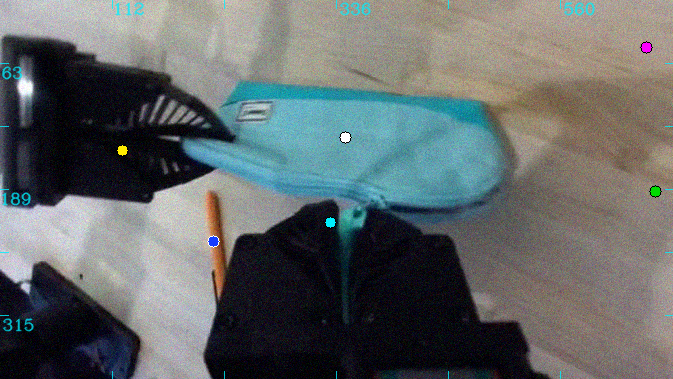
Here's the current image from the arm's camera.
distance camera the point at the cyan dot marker 18 cm
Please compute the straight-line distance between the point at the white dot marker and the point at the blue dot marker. 21 cm
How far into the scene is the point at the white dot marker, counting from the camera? 25 cm
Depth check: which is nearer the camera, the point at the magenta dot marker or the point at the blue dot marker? The point at the magenta dot marker
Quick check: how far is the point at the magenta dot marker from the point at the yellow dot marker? 34 cm
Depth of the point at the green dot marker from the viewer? 24 cm
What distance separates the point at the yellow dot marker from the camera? 26 cm
